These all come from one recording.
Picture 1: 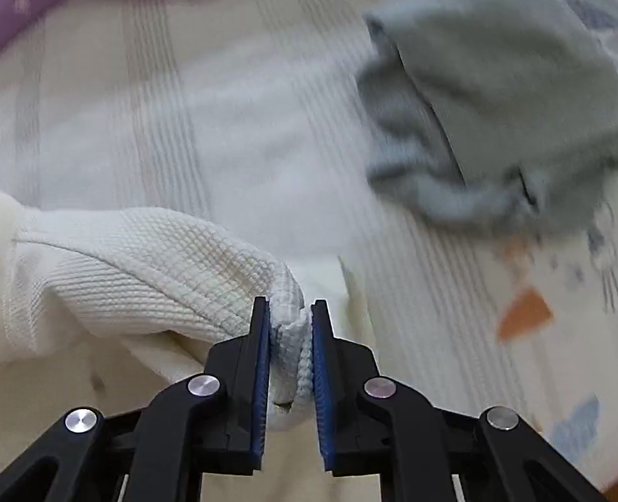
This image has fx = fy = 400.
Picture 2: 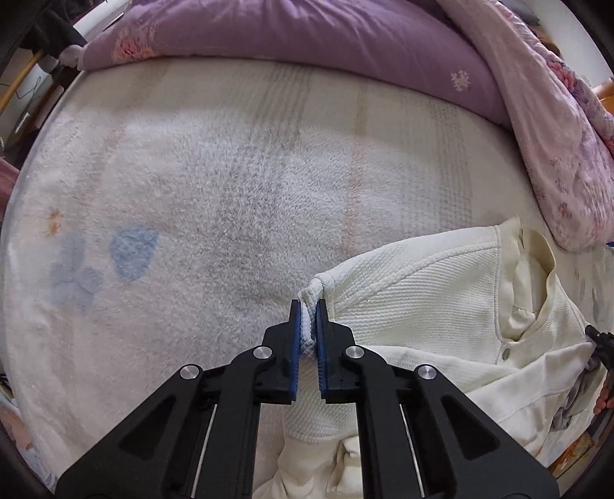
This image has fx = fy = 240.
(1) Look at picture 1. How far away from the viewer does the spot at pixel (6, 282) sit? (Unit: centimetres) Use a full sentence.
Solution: Relative to the camera, the spot at pixel (6, 282) sits at a depth of 16.6 centimetres.
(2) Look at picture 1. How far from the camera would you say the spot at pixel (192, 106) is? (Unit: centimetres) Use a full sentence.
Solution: The spot at pixel (192, 106) has a depth from the camera of 39.7 centimetres.
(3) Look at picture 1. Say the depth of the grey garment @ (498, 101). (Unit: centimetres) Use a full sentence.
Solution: From where the picture was taken, the grey garment @ (498, 101) is about 28.5 centimetres away.
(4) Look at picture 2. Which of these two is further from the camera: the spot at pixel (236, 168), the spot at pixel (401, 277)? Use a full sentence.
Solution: Between the spot at pixel (236, 168) and the spot at pixel (401, 277), the object deeper in the scene is the spot at pixel (236, 168).
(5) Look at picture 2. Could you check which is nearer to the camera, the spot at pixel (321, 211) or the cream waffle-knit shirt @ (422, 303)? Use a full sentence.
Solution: Between the spot at pixel (321, 211) and the cream waffle-knit shirt @ (422, 303), the one that comes first in depth is the cream waffle-knit shirt @ (422, 303).
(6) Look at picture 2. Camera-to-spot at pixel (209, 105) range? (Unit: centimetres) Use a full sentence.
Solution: The spot at pixel (209, 105) appears at a camera distance of 21.6 centimetres.
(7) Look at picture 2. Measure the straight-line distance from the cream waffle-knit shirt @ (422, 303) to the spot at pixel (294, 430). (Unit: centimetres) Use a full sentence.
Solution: Measured point to point, the cream waffle-knit shirt @ (422, 303) and the spot at pixel (294, 430) are 14.2 centimetres apart.
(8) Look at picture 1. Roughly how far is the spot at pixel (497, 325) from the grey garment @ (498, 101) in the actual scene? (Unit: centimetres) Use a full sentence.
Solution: The Euclidean distance from the spot at pixel (497, 325) to the grey garment @ (498, 101) measures 19.3 centimetres.
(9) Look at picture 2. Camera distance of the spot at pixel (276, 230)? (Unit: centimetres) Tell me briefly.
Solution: The depth of the spot at pixel (276, 230) is 19.6 centimetres.
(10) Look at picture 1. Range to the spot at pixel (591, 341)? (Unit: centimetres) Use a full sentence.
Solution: From where the picture was taken, the spot at pixel (591, 341) is about 30.6 centimetres away.
